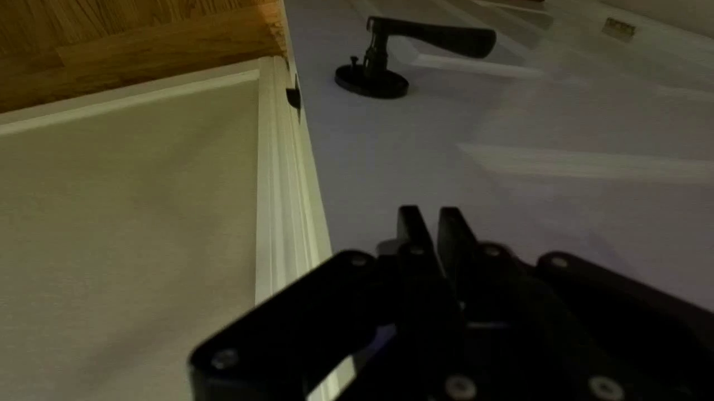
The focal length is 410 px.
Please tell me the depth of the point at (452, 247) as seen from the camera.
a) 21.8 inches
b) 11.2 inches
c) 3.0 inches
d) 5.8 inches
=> d)
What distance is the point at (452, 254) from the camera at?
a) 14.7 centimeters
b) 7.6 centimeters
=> a)
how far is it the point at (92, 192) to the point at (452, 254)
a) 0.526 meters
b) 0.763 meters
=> b)
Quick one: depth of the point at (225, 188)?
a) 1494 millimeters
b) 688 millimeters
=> b)
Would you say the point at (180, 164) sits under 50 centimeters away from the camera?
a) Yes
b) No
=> b)
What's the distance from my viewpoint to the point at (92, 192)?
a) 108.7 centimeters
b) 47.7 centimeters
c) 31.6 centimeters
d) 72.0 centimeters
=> d)
